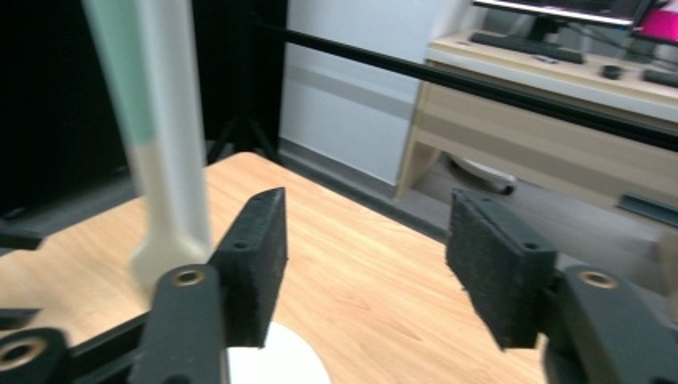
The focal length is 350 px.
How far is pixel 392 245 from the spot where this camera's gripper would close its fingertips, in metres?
0.446

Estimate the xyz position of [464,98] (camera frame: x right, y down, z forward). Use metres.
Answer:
(0.482, -0.358, 1.313)

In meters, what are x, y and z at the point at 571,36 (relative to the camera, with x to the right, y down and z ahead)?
(1.109, -0.743, 1.630)

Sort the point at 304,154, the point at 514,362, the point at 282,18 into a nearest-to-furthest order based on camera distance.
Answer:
1. the point at 514,362
2. the point at 282,18
3. the point at 304,154

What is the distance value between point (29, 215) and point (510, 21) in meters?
2.304

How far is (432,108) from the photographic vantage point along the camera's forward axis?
139.7cm

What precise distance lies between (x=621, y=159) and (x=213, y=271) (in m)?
1.436

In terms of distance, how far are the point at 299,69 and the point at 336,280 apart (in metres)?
1.365

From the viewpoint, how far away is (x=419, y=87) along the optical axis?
1372 mm

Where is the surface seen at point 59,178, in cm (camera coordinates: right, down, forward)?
(-112.4, -5.8, 139.3)

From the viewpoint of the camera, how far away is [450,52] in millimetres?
1258

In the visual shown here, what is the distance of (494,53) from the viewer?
1237 mm

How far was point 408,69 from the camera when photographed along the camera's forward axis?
1.107 m

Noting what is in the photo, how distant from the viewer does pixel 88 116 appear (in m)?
1.377

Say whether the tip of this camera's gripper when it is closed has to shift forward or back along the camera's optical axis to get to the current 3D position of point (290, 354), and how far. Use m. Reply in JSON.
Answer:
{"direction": "forward", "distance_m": 0.260}

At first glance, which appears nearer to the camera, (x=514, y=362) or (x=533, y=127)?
(x=514, y=362)

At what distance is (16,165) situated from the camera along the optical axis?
4.116ft

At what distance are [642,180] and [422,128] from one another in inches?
29.70

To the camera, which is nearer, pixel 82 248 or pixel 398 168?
pixel 82 248

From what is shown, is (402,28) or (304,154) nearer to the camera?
(402,28)

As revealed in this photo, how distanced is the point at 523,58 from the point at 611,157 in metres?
0.445

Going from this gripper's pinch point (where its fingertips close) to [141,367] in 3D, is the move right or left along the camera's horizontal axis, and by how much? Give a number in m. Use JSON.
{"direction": "left", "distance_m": 0.036}

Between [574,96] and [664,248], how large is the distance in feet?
3.127

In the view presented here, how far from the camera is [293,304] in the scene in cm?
43.5

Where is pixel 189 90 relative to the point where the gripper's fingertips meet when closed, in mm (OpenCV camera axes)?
(-67, -48, 24)

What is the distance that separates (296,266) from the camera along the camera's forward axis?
487 mm

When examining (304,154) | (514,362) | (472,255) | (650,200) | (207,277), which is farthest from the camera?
(304,154)
